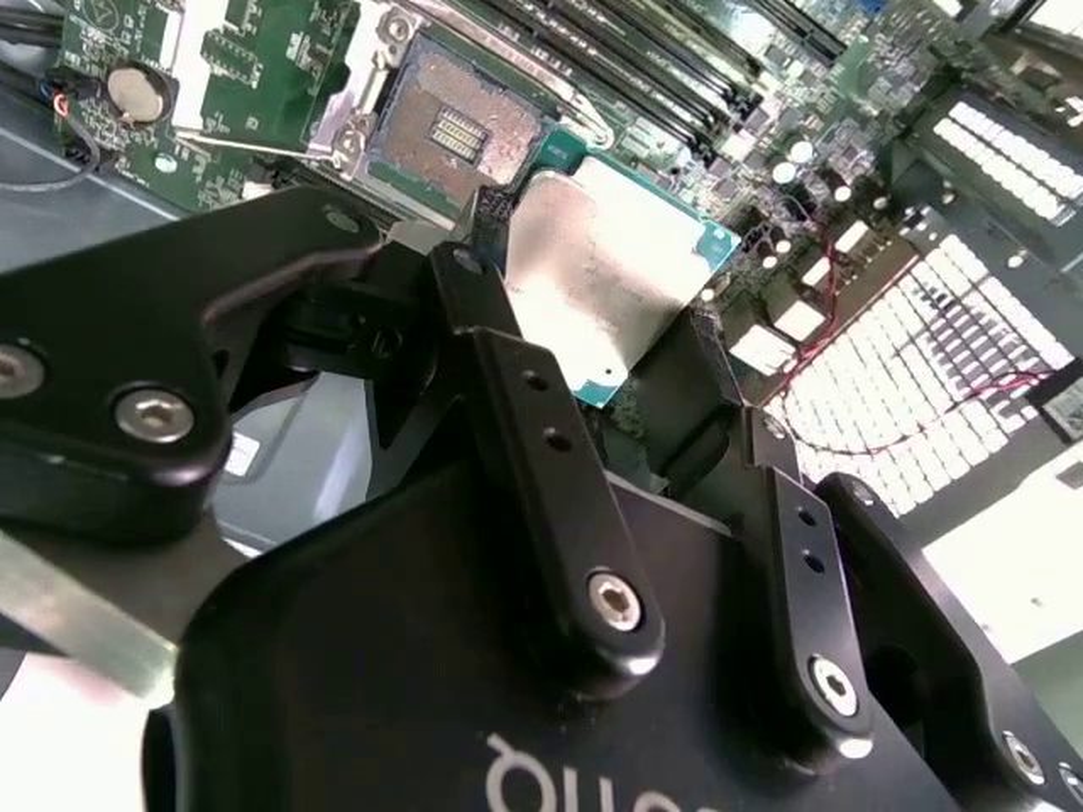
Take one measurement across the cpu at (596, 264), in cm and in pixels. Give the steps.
Physical size ≈ 4.4 cm
Edge pixels: (519, 200), (668, 325)
Size in the image = √((668 − 519)² + (325 − 200)²) = 194 px
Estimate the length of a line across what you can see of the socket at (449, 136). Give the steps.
Physical size ≈ 5.5 cm
Edge pixels: (416, 196), (485, 74)
Size in the image = √((485 − 416)² + (196 − 74)²) = 140 px
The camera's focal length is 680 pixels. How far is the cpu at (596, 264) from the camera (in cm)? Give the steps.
Distance from the camera = focal length × physical size ÷ size in the image = 680 × 4.4 ÷ 194 = 15.4 cm
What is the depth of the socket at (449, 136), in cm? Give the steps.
Distance from the camera = focal length × physical size ÷ size in the image = 680 × 5.5 ÷ 140 = 26.7 cm
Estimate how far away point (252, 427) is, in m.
0.235
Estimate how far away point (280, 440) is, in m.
0.237
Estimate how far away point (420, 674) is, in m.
0.061
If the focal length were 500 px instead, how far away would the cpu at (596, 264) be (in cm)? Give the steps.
Distance from the camera = focal length × physical size ÷ size in the image = 500 × 4.4 ÷ 194 = 11.3 cm
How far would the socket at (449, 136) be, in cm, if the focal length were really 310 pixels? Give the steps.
Distance from the camera = focal length × physical size ÷ size in the image = 310 × 5.5 ÷ 140 = 12.2 cm
